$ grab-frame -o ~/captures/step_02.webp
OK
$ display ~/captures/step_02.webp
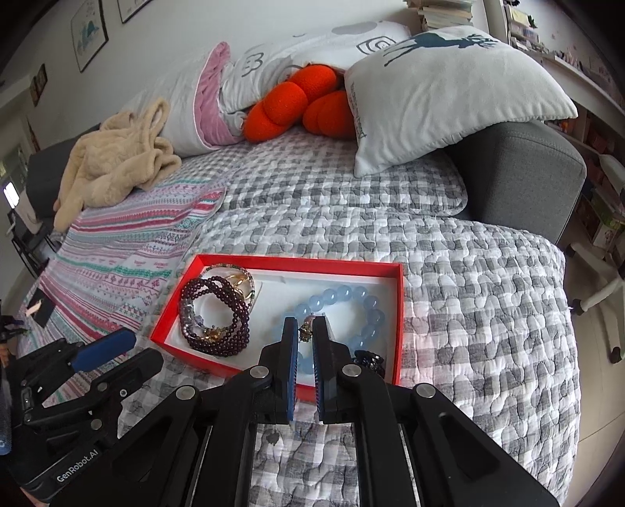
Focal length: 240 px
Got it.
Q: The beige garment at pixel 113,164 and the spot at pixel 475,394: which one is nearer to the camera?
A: spot at pixel 475,394
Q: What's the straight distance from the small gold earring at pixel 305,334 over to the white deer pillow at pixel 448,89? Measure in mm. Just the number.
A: 347
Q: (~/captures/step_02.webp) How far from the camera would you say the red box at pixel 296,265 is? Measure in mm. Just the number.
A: 186
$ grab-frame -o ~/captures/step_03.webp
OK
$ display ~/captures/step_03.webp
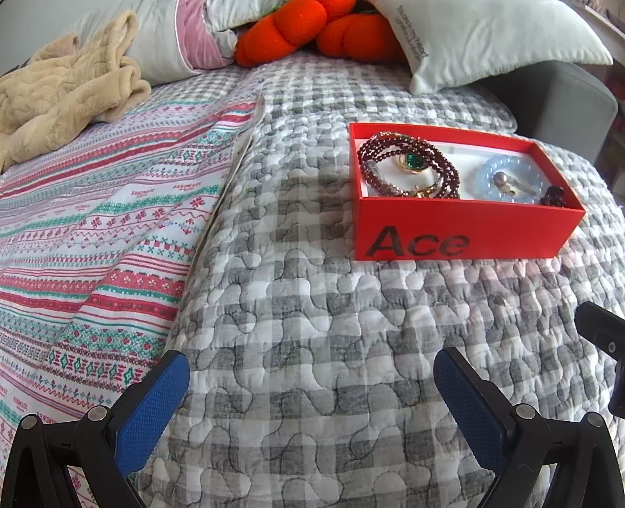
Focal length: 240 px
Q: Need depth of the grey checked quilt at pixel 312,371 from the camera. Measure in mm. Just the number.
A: 152
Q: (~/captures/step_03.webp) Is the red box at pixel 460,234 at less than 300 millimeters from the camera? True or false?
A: true
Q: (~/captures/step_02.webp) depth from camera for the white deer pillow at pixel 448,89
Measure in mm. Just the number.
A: 216
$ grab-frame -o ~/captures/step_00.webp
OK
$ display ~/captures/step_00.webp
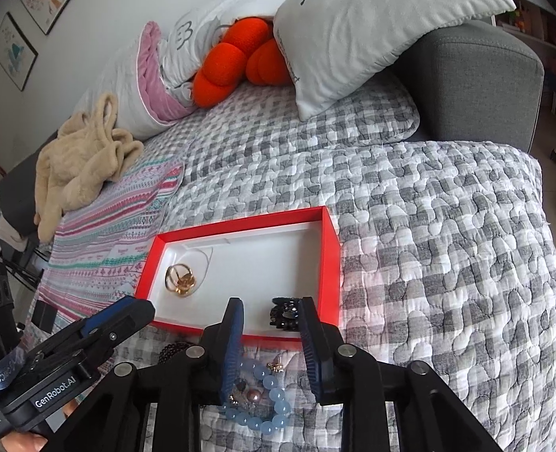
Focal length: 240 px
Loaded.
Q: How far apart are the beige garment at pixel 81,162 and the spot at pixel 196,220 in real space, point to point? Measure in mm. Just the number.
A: 876
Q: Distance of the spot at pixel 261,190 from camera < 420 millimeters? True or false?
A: true
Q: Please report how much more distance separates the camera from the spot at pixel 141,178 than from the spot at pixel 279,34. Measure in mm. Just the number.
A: 243
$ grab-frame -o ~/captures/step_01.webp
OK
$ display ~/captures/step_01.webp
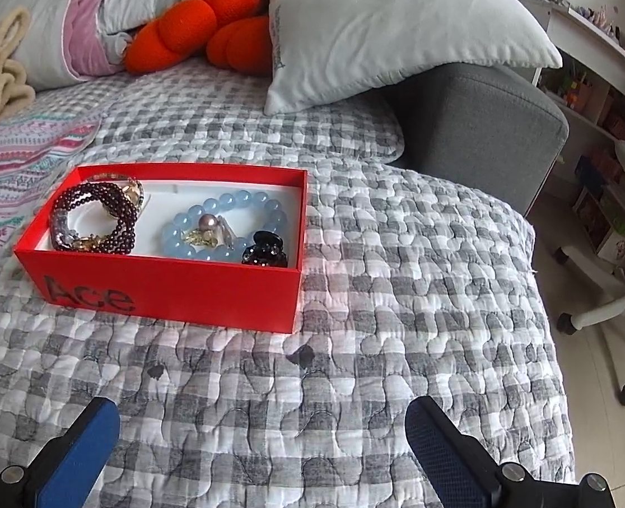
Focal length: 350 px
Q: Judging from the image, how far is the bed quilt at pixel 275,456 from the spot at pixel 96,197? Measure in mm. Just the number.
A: 196
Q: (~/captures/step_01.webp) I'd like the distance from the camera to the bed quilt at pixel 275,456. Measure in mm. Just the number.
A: 150
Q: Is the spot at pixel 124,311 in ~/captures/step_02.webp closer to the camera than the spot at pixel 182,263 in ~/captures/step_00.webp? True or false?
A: false
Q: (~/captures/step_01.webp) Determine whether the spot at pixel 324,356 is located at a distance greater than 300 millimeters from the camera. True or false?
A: false
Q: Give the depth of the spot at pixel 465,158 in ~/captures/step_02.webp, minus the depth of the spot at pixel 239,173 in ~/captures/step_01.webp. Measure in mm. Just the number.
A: 77
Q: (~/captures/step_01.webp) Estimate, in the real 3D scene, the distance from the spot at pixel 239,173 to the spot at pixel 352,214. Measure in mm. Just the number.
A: 106
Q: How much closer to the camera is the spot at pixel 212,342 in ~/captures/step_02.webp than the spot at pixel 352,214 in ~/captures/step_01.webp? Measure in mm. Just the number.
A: 128
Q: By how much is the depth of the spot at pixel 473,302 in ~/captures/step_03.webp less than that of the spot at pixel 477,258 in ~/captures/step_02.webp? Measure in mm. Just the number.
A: 38
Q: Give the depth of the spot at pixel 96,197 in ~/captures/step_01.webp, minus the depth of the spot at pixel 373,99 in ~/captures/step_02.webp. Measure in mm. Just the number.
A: -106
